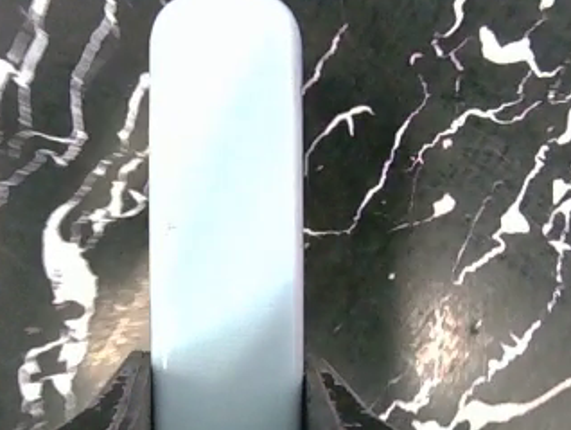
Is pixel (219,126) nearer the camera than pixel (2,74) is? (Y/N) Y.
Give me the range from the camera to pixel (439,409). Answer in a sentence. I'd estimate 21.6 centimetres.
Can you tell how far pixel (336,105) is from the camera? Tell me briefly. 22.0 centimetres or so.
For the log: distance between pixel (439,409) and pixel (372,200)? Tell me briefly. approx 6.8 centimetres
